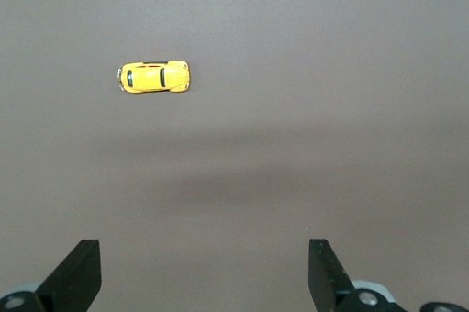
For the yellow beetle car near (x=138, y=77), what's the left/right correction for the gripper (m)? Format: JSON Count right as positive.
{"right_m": -0.126}

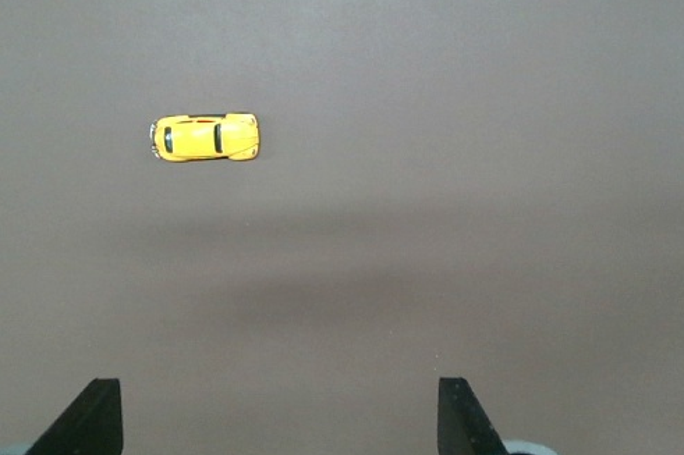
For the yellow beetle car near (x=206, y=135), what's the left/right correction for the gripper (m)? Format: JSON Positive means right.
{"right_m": -0.097}

